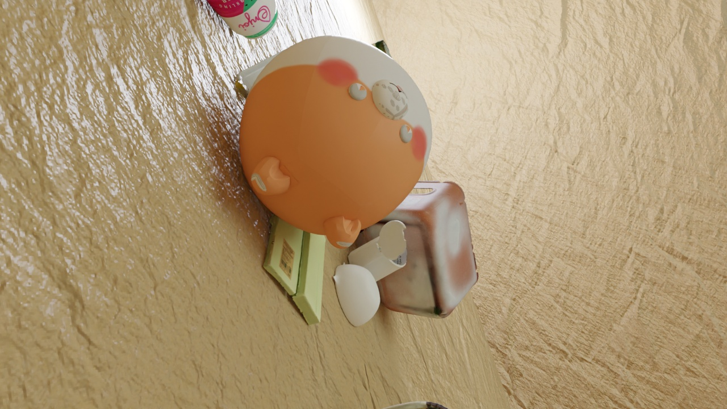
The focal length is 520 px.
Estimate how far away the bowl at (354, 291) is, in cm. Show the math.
Endpoints: (344, 263), (362, 325)
True span ≈ 11.6 cm
Span in the image = √((362 − 344)² + (325 − 263)²) = 65 px
Distance = focal length × true span ÷ span in the image = 520 × 11.6 ÷ 65 = 92.8 cm
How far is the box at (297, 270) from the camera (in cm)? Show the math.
Endpoints: (313, 234), (308, 324)
True span ≈ 13.5 cm
Span in the image = √((313 − 308)² + (324 − 234)²) = 90 px
Distance = focal length × true span ÷ span in the image = 520 × 13.5 ÷ 90 = 78.0 cm
